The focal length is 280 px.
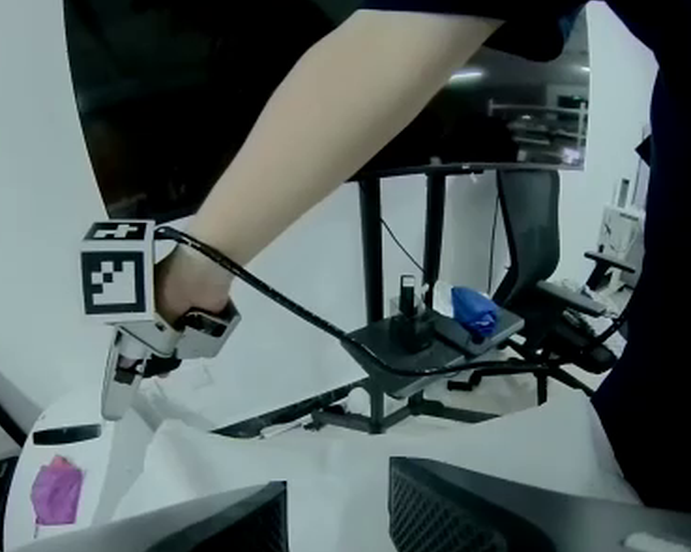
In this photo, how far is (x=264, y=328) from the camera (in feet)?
3.095

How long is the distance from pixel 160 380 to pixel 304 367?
21.30 inches

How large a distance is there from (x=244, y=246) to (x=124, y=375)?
0.170 metres

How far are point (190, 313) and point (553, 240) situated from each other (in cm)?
143.7

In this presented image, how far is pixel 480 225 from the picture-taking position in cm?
119.7

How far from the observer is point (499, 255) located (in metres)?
1.317

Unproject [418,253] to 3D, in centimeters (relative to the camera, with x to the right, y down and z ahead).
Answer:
(28.5, -9.2, 110.5)

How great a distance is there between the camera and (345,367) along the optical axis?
1.141m

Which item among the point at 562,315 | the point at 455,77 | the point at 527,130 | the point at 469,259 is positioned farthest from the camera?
the point at 469,259

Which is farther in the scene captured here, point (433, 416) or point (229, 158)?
point (433, 416)

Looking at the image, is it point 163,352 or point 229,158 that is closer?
point 163,352

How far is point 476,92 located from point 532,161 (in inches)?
10.20

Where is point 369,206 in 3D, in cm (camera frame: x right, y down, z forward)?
(5.5, -15.7, 64.0)

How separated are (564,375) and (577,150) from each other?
3.191 feet

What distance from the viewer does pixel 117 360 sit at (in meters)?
0.208

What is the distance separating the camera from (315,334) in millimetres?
1032

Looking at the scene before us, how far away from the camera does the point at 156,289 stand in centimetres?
23.2

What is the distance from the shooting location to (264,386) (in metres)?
1.012

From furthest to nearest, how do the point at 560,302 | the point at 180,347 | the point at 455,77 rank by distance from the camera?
1. the point at 560,302
2. the point at 455,77
3. the point at 180,347

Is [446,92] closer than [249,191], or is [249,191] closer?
[249,191]

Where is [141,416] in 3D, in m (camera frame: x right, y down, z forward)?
(-0.728, 0.471, 0.779)

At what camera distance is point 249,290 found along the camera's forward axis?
0.882m

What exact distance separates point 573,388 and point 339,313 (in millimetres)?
1156
